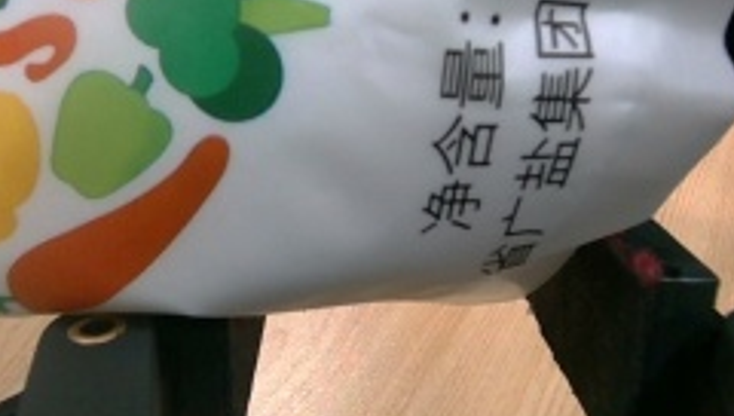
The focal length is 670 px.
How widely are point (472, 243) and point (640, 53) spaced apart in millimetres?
23

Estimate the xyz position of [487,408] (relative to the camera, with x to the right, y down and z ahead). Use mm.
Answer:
(32, 54, 184)

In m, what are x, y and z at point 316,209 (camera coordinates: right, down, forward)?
(-0.005, 0.000, 0.061)

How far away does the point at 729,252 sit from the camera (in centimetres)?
24.4

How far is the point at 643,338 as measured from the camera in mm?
73

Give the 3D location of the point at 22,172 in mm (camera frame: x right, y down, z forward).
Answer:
(-31, -3, 59)

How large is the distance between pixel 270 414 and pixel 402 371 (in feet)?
0.13

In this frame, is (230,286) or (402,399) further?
(402,399)

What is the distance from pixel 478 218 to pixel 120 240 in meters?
0.03

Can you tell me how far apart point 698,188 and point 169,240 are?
26.3cm

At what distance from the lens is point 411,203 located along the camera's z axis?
6.1cm

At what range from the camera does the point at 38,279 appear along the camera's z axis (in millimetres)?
64

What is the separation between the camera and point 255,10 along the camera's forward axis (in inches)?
2.15

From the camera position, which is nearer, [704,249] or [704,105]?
[704,105]

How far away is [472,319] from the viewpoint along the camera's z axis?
208 mm

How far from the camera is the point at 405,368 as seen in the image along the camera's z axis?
0.628ft

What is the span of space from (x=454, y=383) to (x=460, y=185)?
0.455ft

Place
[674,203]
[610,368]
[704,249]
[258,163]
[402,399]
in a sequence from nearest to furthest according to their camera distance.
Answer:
[258,163], [610,368], [402,399], [704,249], [674,203]

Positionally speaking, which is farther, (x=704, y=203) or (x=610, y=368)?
(x=704, y=203)

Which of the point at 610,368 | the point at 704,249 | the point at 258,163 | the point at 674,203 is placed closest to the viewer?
the point at 258,163

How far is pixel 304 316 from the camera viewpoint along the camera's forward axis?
0.666 ft

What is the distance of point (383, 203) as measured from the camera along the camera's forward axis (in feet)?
0.20

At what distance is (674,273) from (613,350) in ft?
0.04
